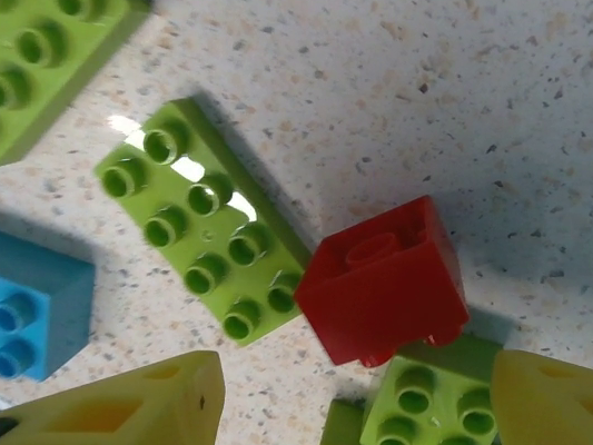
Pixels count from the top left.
(1) Scanning the picture left to right like English text, which would you reach first, the lime brick near (426,412) or the blue brick near (26,306)?
Solution: the blue brick
(2) From the camera's view, which side of the lime brick near (426,412) should you push, left or right, to slide it away from the blue brick near (26,306)?
Solution: left
(3) From the point of view of a person staring straight into this camera, is the lime plate near (204,234) toward their left or right?
Solution: right
